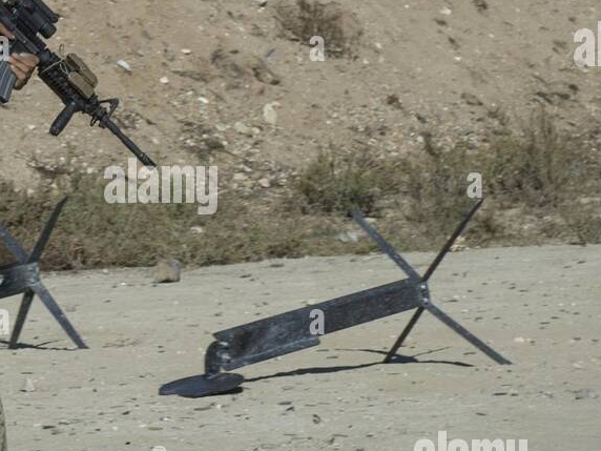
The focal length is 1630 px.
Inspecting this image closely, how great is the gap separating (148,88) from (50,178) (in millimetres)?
1844

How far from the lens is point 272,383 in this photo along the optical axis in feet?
21.4

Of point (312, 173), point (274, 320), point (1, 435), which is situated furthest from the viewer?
point (312, 173)

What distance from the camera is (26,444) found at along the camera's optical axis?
5.55 metres

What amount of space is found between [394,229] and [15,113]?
3873 millimetres

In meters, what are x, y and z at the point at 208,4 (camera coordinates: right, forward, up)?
(-0.85, 15.10, 2.04)

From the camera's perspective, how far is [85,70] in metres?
5.11

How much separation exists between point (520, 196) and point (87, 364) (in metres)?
5.83

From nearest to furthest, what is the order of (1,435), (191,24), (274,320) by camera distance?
(1,435) < (274,320) < (191,24)

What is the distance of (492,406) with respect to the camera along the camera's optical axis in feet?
19.7

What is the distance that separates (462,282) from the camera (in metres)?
8.57

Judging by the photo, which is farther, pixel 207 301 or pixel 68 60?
pixel 207 301

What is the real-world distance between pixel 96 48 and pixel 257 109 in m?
1.52

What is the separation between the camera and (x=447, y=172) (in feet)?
39.5

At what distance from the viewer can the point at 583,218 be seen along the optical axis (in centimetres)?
1089

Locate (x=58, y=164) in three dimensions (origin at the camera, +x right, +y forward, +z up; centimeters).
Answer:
(-189, 1269, 48)

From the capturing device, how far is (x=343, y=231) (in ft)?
36.8

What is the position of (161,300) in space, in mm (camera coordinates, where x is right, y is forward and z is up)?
(-732, 8576, -393)

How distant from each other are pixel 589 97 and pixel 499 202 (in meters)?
3.93

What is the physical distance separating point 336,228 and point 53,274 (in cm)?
238

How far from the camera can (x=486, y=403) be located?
19.8ft

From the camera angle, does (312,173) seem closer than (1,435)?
No

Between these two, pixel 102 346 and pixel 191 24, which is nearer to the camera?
pixel 102 346
